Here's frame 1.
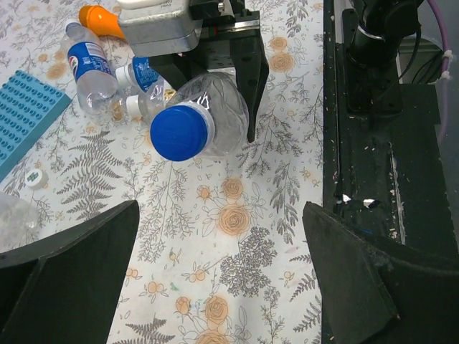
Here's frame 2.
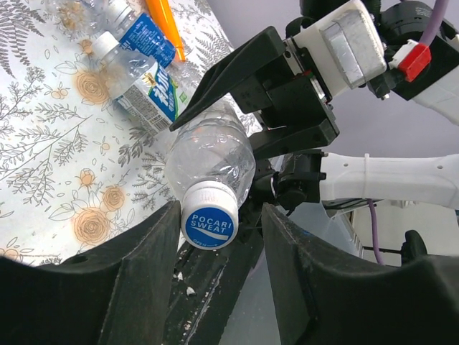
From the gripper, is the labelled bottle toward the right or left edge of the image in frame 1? Left
